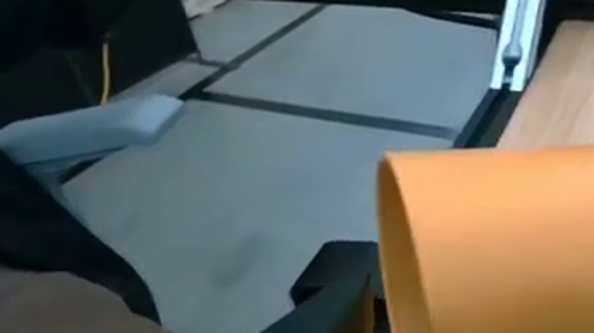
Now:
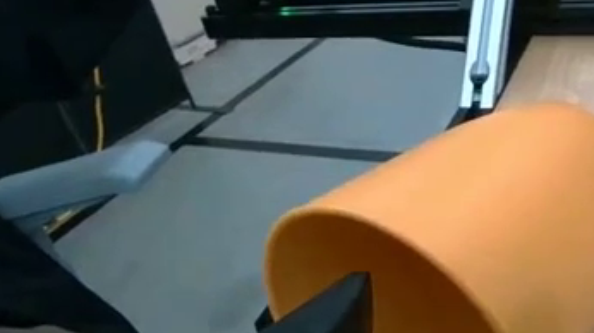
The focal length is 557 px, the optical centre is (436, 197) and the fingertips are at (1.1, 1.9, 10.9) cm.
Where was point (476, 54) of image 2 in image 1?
[510, 35]
